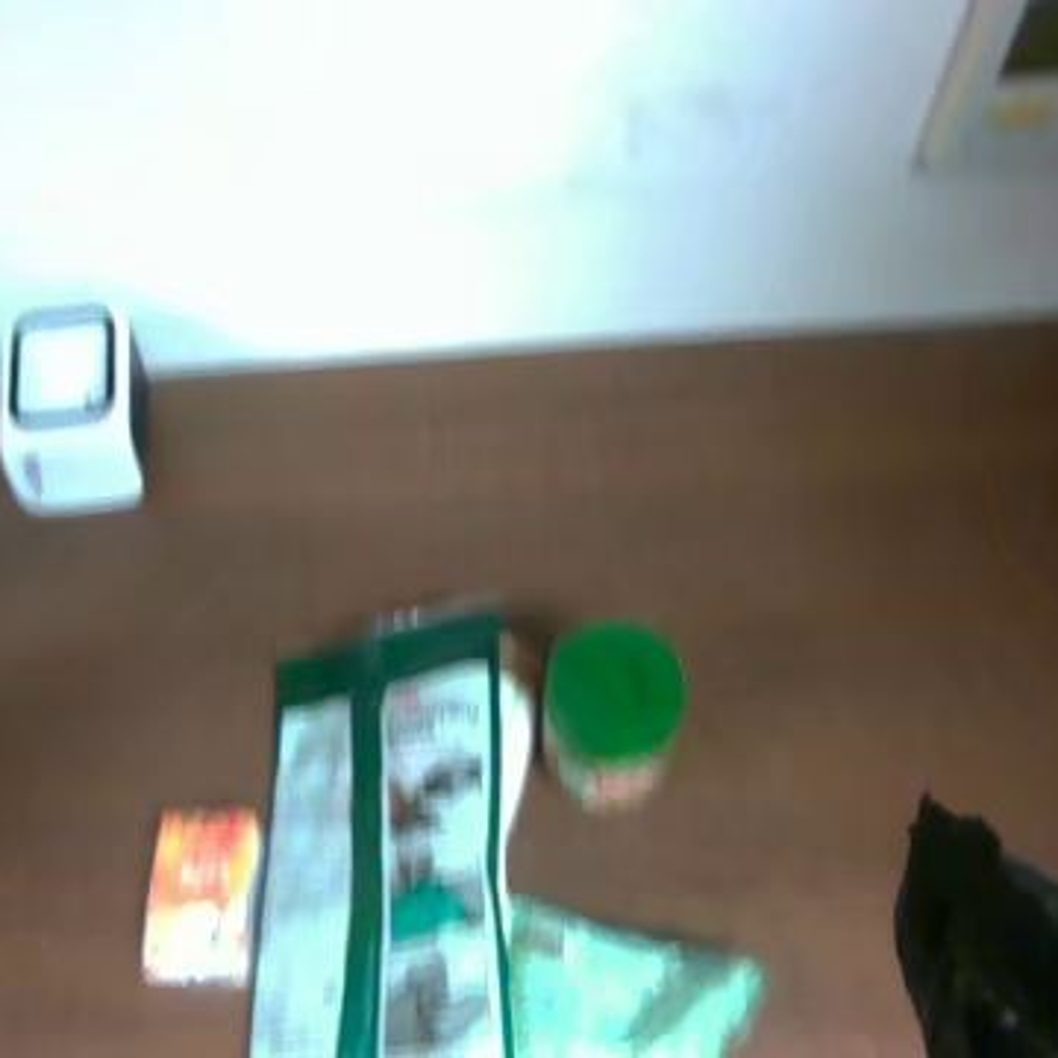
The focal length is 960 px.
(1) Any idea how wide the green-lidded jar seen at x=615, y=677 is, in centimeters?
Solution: About 6.3 cm.
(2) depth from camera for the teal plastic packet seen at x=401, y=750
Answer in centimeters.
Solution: The teal plastic packet seen at x=401, y=750 sits about 48.7 cm away.
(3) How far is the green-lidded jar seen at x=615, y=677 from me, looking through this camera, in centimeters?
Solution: I'd say 46.1 cm.
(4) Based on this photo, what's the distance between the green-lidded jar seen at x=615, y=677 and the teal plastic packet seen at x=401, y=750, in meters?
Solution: approx 0.115 m
